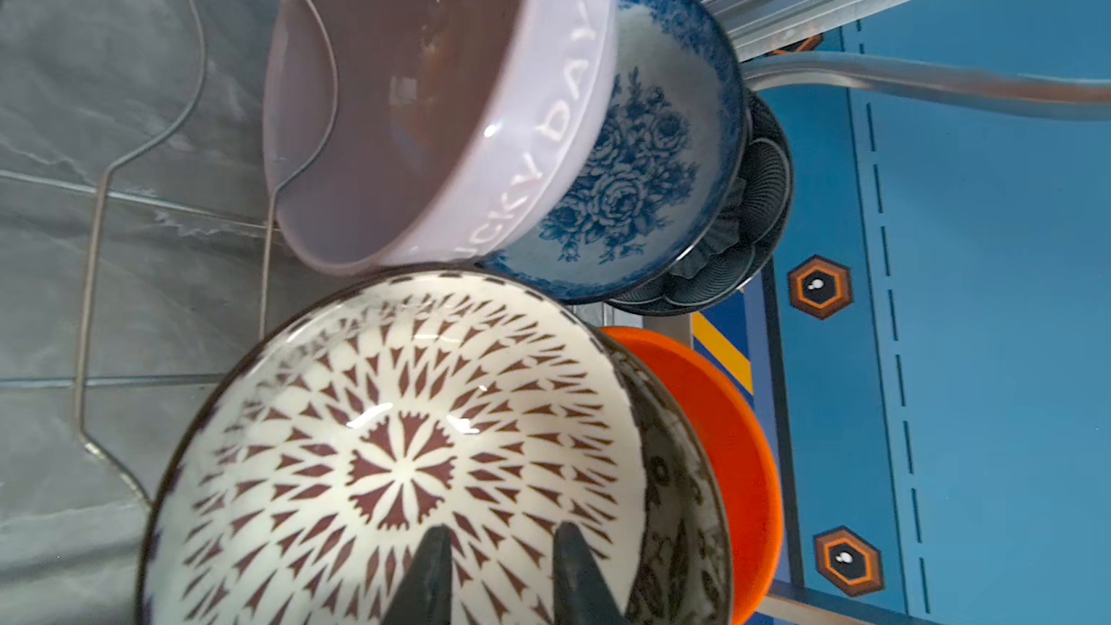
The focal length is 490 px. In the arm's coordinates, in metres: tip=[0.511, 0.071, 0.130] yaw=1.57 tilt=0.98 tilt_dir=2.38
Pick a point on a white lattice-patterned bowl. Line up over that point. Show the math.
White lattice-patterned bowl: at (351, 452)
Spot straight below the gripper: (341, 493)
Gap right in the image ≈ 0.002 m
Gap up in the image ≈ 0.011 m
Image right, in the arm's axes = (cos(yaw), sin(yaw)) = (cos(1.57), sin(1.57)) = (0.001, 1.000)
Image up, in the arm's axes = (-sin(yaw), cos(yaw)) = (-1.000, 0.001)
Move = gap right · image right + gap up · image up = 0.002 · (0.001, 1.000) + 0.011 · (-1.000, 0.001) = (-0.011, 0.002) m
Target = tip + move = (0.511, 0.071) + (-0.011, 0.002) = (0.500, 0.073) m
Length of the move = √((-0.011)² + 0.002²) = 0.011 m
Lined up to begin with (within 0.02 m)? 0.011 < 0.02, so yes
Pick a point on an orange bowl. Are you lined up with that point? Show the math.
Orange bowl: at (734, 452)
Spot straight below the gripper: (341, 493)
Gap right in the image ≈ 0.122 m
Gap up in the image ≈ 0.006 m
Image right, in the arm's axes = (cos(yaw), sin(yaw)) = (cos(1.57), sin(1.57)) = (0.001, 1.000)
Image up, in the arm's axes = (-sin(yaw), cos(yaw)) = (-1.000, 0.001)
Move = gap right · image right + gap up · image up = 0.122 · (0.001, 1.000) + 0.006 · (-1.000, 0.001) = (-0.006, 0.122) m
Target = tip + move = (0.511, 0.071) + (-0.006, 0.122) = (0.505, 0.193) m
Length of the move = √((-0.006)² + 0.122²) = 0.122 m
Lined up (within 0.02 m)? 0.122 ≥ 0.02, so no
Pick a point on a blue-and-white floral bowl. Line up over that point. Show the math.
Blue-and-white floral bowl: at (651, 166)
Spot straight below the gripper: (341, 493)
Gap right in the image ≈ 0.114 m
Gap up in the image ≈ 0.115 m
Image right, in the arm's axes = (cos(yaw), sin(yaw)) = (cos(1.57), sin(1.57)) = (0.001, 1.000)
Image up, in the arm's axes = (-sin(yaw), cos(yaw)) = (-1.000, 0.001)
Move = gap right · image right + gap up · image up = 0.114 · (0.001, 1.000) + 0.115 · (-1.000, 0.001) = (-0.115, 0.114) m
Target = tip + move = (0.511, 0.071) + (-0.115, 0.114) = (0.396, 0.185) m
Length of the move = √((-0.115)² + 0.114²) = 0.162 m
Lined up to begin with (within 0.02 m)? 0.162 ≥ 0.02, so no
